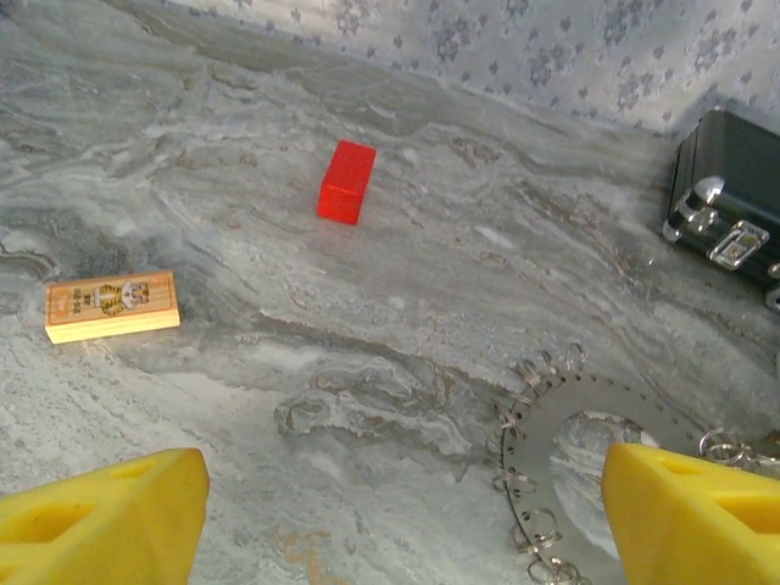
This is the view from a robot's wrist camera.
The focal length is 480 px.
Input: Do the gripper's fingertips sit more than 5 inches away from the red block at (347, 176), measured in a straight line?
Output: yes
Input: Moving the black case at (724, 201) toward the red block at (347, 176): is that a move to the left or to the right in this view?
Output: left
